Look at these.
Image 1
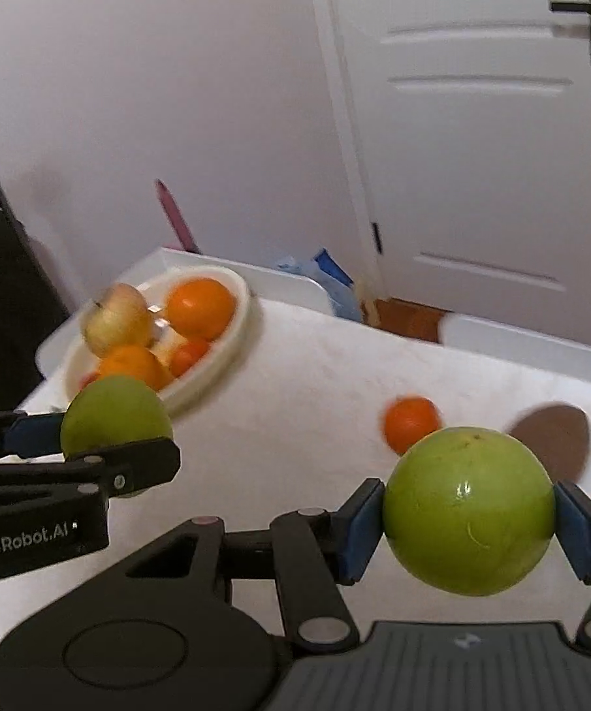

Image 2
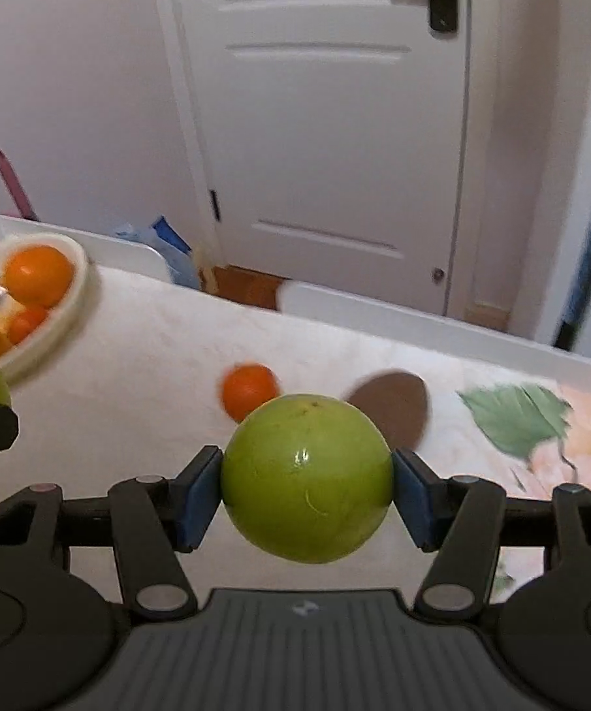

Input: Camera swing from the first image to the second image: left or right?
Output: right
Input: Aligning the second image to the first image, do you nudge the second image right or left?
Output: right
